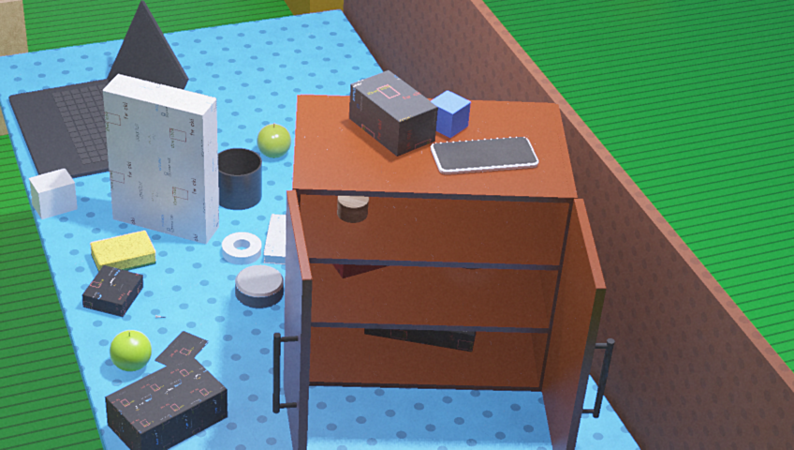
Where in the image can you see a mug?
(239,178)

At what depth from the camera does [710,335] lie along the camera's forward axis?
80.92 inches

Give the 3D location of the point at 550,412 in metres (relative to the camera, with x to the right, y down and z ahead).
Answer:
(0.244, 0.300, 2.311)

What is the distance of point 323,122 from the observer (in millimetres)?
2262

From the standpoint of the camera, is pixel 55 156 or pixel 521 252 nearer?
pixel 521 252

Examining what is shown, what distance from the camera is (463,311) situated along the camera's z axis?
7.624 ft

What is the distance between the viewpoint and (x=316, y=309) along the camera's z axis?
2306mm

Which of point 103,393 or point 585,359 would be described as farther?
point 103,393

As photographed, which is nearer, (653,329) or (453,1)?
(653,329)

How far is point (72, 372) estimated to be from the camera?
3425mm

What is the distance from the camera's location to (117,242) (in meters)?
2.58

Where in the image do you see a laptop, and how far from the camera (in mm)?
(78, 108), 2942 mm

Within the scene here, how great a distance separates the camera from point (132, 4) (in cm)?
479.6

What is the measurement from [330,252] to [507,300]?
0.32 metres

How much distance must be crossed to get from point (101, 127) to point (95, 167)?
0.14m

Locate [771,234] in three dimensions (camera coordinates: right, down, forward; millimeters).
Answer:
(1036, 27, 4010)

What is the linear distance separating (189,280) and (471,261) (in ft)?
1.94

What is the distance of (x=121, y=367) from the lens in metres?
2.35

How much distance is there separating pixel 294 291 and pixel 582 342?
1.375ft
